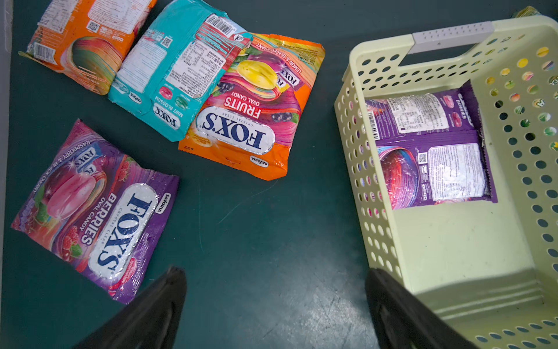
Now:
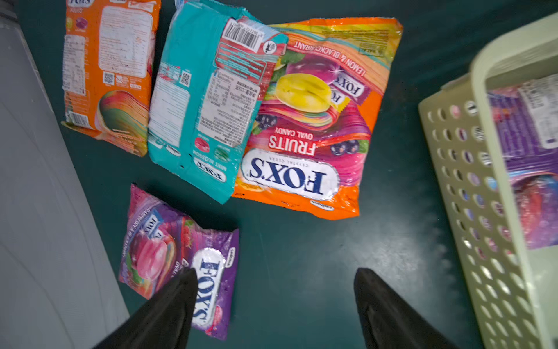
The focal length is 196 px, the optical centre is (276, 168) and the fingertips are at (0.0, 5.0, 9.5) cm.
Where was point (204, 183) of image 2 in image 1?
[157, 127]
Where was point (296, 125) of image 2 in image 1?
[248, 93]
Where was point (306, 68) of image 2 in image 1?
[262, 59]
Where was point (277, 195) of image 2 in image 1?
[223, 150]
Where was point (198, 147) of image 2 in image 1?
[162, 93]
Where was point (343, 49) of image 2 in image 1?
[289, 54]
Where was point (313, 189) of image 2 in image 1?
[254, 144]
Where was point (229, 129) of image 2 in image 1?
[193, 83]
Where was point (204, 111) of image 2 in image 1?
[175, 66]
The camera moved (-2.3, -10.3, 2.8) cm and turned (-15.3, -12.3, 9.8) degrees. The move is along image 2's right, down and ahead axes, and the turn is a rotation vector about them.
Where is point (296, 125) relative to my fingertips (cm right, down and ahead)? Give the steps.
Same point in image 1: (248, 93)
Lens distortion: small
With the camera's turn undone = (248, 93) rotated by (15.3, 12.3, -9.8) degrees = (270, 30)
Parallax in y = 30 - 125 = -95 px
Pixels from centre = 30 - 168 = -138 px
Depth = (focal length * move down - pixels from centre * move ahead) / parallax = (196 * (-10.3) - (-138) * 2.8) / (-95) = (-2018.8 - (-386.4)) / (-95) = -1632.4 / (-95) = 17.2 cm
Right of the camera ~ 1.8 cm
Down from the camera ~ -3.6 cm
Offset = (right, down, depth) - fingertips = (1.8, -3.6, 17.2) - (0.0, 5.0, 9.5) = (1.8, -8.6, 7.7) cm
Is that point where the fingertips would close? no
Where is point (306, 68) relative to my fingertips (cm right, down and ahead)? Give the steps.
Same point in image 1: (262, 59)
Lens distortion: small
With the camera's turn undone = (262, 59) rotated by (15.3, 12.3, -9.8) degrees = (278, -22)
Parallax in y = -22 - 68 = -90 px
Pixels from centre = -22 - 168 = -190 px
Depth = (focal length * move down - pixels from centre * move ahead) / parallax = (196 * (-10.3) - (-190) * 2.8) / (-90) = (-2018.8 - (-532)) / (-90) = -1486.8 / (-90) = 16.5 cm
Right of the camera ~ 2.6 cm
Down from the camera ~ -8.0 cm
Offset = (right, down, depth) - fingertips = (2.6, -8.0, 16.5) - (0.0, 5.0, 9.5) = (2.6, -13.0, 7.0) cm
Is that point where the fingertips would close? no
